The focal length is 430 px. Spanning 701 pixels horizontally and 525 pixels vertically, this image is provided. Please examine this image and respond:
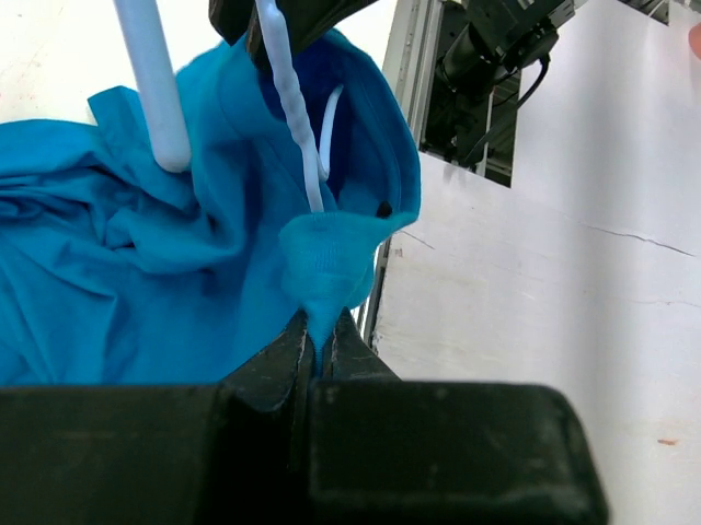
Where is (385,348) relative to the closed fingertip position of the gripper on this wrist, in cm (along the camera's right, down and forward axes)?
(4.3, 5.5, 22.6)

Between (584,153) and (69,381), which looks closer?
(69,381)

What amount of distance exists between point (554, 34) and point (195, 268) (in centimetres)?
35.1

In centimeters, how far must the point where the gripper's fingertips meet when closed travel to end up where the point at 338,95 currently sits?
9.3

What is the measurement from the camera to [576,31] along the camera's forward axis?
1.838ft

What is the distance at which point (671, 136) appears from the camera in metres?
0.567

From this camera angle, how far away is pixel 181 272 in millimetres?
296

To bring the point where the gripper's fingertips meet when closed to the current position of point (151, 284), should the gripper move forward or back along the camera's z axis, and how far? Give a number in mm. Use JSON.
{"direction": "forward", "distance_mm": 155}

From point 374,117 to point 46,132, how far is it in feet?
0.845

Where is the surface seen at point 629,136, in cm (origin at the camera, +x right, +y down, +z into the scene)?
(36.7, -16.7, 54.4)

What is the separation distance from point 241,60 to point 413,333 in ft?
0.935

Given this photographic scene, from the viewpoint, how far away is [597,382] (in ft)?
1.435

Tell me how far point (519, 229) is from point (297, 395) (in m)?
0.427

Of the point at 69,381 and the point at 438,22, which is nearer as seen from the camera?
the point at 69,381

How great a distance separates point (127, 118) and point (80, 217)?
0.083m

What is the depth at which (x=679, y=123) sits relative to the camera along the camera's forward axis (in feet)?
1.896

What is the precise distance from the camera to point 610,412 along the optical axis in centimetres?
43.3

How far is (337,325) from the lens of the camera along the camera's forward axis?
122mm

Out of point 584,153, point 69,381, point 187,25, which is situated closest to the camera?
point 69,381

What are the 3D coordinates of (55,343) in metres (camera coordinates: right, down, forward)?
(-0.189, 0.051, 0.280)

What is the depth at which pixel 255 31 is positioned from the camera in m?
0.127

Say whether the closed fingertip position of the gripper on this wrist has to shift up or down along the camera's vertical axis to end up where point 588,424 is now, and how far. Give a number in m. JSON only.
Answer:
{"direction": "down", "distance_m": 0.140}

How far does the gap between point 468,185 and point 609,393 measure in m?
0.260

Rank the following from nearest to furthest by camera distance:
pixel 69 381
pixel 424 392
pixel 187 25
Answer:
pixel 424 392
pixel 69 381
pixel 187 25

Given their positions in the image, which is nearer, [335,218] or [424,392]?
[424,392]

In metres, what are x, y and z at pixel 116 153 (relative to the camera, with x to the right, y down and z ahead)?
(-0.167, -0.084, 0.315)

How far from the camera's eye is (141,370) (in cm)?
29.0
